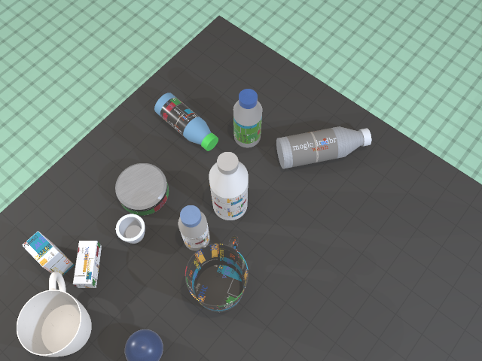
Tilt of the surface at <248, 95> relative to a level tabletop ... 0°
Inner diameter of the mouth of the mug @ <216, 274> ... 0.087 meters
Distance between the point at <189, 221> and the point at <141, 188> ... 0.144 meters
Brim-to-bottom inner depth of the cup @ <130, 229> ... 0.026 meters
